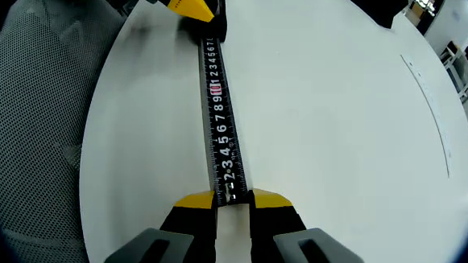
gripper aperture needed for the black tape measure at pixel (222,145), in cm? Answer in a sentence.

A gripper closing on the black tape measure at pixel (222,145) needs an opening of about 2.5cm.

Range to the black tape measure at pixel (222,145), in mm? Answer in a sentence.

The black tape measure at pixel (222,145) is at a depth of 132mm.

